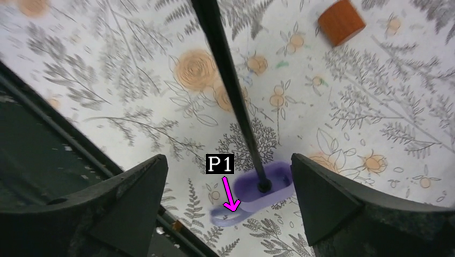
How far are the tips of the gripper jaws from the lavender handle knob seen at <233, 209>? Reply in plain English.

I estimate 7.6 centimetres.

